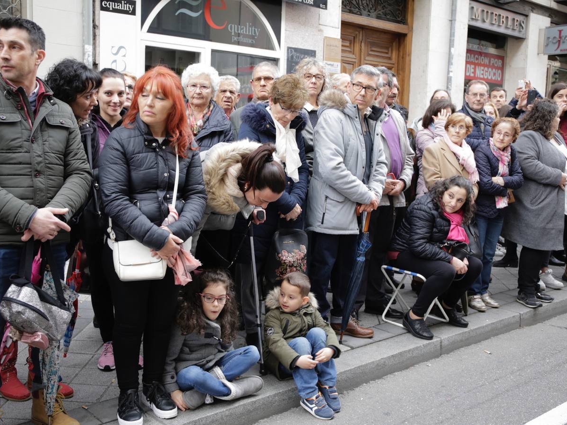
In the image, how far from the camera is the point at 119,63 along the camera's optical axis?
7.69m

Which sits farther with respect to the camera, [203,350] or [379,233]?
[379,233]

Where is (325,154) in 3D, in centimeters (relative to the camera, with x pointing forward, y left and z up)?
(452, -33, 46)

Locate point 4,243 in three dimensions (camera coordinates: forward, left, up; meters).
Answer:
(2.86, 1.41, -0.16)

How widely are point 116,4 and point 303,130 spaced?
4.20 meters

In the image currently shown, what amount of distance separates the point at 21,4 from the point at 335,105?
466 cm

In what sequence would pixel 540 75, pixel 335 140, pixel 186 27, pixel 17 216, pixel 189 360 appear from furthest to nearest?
pixel 540 75
pixel 186 27
pixel 335 140
pixel 189 360
pixel 17 216

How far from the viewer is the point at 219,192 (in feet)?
11.6

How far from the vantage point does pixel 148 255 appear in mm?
3016

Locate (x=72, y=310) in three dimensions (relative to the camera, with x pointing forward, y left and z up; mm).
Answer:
(3267, 1213, -561)

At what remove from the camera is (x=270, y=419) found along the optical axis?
11.9 feet

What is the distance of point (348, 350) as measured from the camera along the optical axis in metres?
4.51

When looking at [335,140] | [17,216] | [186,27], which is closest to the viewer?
[17,216]

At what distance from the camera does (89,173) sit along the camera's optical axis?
125 inches

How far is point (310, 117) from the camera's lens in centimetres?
499

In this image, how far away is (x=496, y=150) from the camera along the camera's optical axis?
588 centimetres

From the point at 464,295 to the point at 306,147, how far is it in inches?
86.1

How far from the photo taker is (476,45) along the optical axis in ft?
44.0

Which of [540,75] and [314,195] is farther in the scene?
[540,75]

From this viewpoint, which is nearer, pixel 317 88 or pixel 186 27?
pixel 317 88

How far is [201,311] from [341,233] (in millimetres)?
1500

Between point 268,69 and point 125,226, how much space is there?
2.77 meters

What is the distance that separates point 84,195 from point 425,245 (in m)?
3.05
